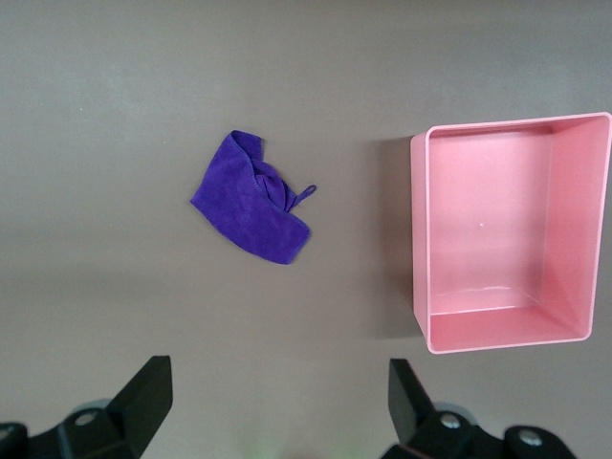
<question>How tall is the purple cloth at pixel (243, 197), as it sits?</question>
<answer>1.1 in</answer>
